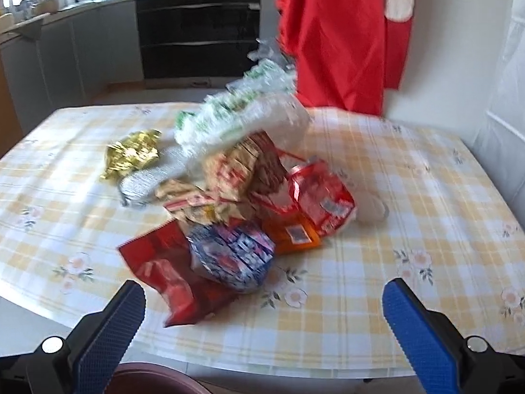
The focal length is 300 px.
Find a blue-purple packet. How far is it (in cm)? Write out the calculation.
Location: (233, 254)
Endpoints: (192, 259), (274, 258)
Apparent span = sqrt((274 - 192)**2 + (259 - 258)**2) = 82 px
Real span ~ 9.5 cm
Distance from the camera = focal length * real span / apparent span = 300 * 9.5 / 82 = 34.8 cm
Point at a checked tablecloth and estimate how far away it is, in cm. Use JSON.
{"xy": [409, 191], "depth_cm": 48.8}
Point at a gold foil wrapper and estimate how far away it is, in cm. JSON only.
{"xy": [132, 155], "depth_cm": 50.6}
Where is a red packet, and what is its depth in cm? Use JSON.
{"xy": [176, 278], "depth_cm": 29.5}
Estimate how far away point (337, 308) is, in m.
0.323
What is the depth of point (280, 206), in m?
0.373
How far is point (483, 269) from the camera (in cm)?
35.4
